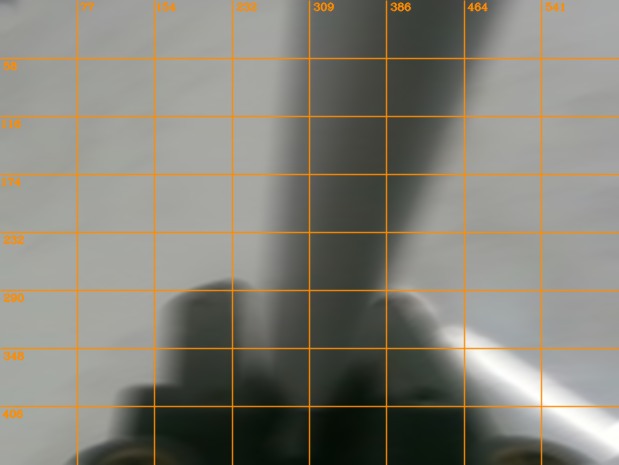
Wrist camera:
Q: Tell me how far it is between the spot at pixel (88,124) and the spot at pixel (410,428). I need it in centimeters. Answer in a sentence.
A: I'd say 12.7 centimetres.
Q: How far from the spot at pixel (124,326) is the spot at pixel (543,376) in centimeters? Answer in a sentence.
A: I'd say 7.7 centimetres.
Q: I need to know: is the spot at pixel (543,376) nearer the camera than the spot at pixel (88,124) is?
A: Yep
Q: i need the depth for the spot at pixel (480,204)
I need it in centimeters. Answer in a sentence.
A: It's about 12.3 centimetres away.
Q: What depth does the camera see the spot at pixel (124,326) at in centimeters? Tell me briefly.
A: Close to 14.4 centimetres.
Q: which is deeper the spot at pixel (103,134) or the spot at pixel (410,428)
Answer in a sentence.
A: The spot at pixel (103,134) is deeper.
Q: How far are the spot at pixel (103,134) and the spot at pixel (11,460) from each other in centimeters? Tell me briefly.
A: Somewhere around 7.4 centimetres.
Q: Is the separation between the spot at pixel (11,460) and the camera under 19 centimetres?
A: Yep
